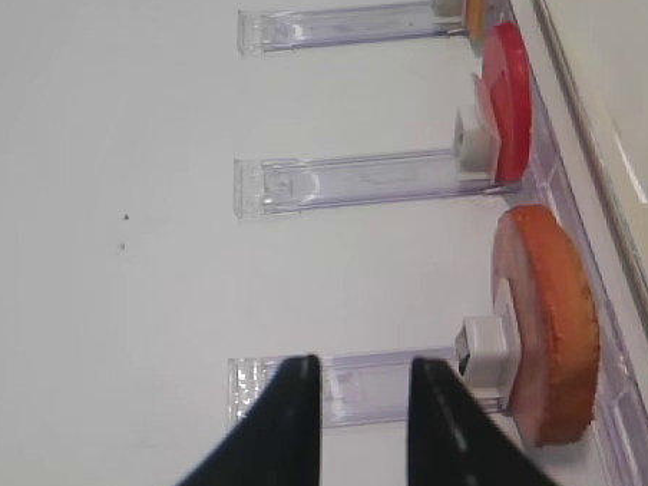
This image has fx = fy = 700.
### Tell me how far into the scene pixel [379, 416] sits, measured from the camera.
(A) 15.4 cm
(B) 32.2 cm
B

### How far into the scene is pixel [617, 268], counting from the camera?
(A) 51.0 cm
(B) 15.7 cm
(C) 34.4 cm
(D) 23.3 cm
C

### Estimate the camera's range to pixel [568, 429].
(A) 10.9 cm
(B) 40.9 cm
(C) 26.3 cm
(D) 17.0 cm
C

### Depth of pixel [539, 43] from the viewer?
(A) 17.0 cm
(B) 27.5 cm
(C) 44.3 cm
C

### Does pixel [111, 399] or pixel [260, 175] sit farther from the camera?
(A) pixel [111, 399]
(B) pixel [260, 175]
B

